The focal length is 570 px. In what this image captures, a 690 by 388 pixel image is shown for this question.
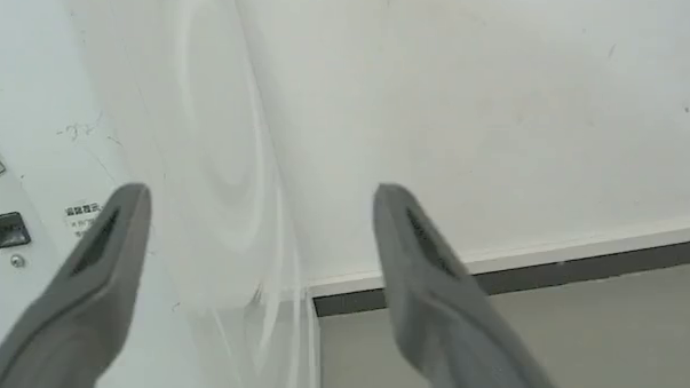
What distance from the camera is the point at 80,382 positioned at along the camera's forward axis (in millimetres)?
73

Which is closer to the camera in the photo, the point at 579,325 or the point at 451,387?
the point at 451,387

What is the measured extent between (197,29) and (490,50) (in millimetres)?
451

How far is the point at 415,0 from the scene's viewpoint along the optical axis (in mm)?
761

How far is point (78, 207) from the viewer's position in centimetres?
29.6

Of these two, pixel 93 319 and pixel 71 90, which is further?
pixel 71 90

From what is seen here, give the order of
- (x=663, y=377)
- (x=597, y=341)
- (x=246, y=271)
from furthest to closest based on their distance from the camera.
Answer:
1. (x=597, y=341)
2. (x=663, y=377)
3. (x=246, y=271)

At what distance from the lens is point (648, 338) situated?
0.83 m

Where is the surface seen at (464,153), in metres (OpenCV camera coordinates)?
(0.168, -0.060, 0.856)

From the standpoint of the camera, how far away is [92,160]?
0.934 ft

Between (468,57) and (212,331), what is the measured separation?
56.5 centimetres

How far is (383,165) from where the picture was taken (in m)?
0.86

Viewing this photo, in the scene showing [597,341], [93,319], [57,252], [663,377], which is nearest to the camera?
[93,319]

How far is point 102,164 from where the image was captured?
28.6cm

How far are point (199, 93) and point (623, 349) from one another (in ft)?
2.21

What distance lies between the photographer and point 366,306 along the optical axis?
3.150 feet

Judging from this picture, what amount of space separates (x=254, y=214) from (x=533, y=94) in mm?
450

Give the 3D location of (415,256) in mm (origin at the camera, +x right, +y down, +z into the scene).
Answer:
(11, 10, 99)

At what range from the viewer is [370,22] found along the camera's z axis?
0.77 metres

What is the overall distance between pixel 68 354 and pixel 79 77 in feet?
0.75

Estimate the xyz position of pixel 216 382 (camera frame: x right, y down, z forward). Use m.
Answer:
(-0.086, 0.126, 0.372)

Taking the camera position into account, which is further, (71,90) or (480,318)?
(71,90)

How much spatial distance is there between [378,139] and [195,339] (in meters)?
0.54
